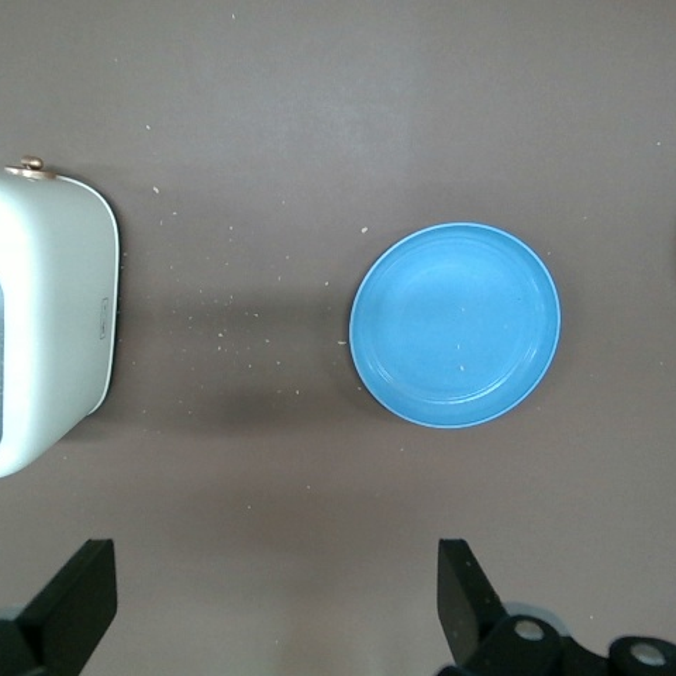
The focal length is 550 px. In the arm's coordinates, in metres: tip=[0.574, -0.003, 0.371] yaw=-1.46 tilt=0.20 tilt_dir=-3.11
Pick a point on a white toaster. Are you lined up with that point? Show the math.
White toaster: pixel (47, 303)
Spot straight below the gripper: (308, 298)
Error right in the image ≈ -0.180 m
Error up in the image ≈ 0.028 m
Image right, in the arm's axes = (cos(yaw), sin(yaw)) = (cos(-1.46), sin(-1.46)) = (0.111, -0.994)
Image up, in the arm's axes = (-sin(yaw), cos(yaw)) = (0.994, 0.111)
Move = error right * image right + error up * image up = -0.180 * (0.111, -0.994) + 0.028 * (0.994, 0.111) = (0.008, 0.182) m
Target = tip + move = (0.574, -0.003) + (0.008, 0.182) = (0.582, 0.179) m
Distance to move = sqrt(0.008^2 + 0.182^2) = 0.182 m
Lined up (within 0.02 m)? 0.182 >= 0.02, so no
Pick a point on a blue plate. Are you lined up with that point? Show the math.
Blue plate: pixel (457, 324)
Spot straight below the gripper: (308, 298)
Error right in the image ≈ 0.144 m
Error up in the image ≈ -0.027 m
Image right, in the arm's axes = (cos(yaw), sin(yaw)) = (cos(-1.46), sin(-1.46)) = (0.111, -0.994)
Image up, in the arm's axes = (-sin(yaw), cos(yaw)) = (0.994, 0.111)
Move = error right * image right + error up * image up = 0.144 * (0.111, -0.994) + (-0.027) * (0.994, 0.111) = (-0.011, -0.146) m
Target = tip + move = (0.574, -0.003) + (-0.011, -0.146) = (0.563, -0.149) m
Distance to move = sqrt((-0.011)^2 + (-0.146)^2) = 0.146 m
Lined up (within 0.02 m)? 0.146 >= 0.02, so no
